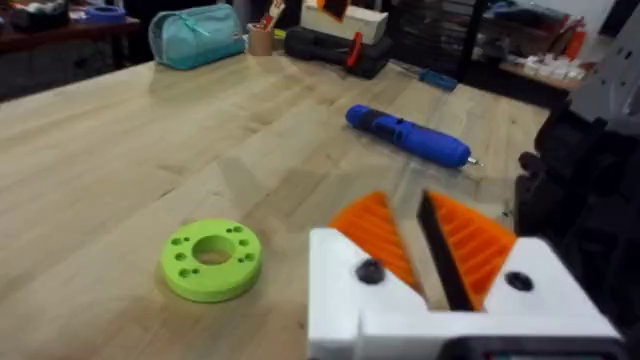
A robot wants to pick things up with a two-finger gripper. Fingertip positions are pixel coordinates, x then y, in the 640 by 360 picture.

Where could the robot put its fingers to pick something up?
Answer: [[214, 262], [271, 258]]

